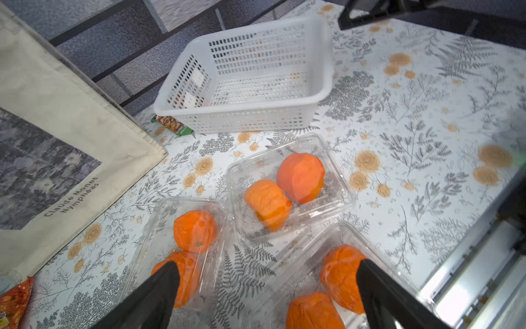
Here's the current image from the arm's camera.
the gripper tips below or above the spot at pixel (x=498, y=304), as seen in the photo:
Above
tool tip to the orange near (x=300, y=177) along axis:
16.8 centimeters
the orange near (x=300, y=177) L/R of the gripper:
Right
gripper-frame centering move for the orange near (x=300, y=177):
5.0 centimeters right; 5.0 centimeters down
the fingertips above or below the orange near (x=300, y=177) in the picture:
Below
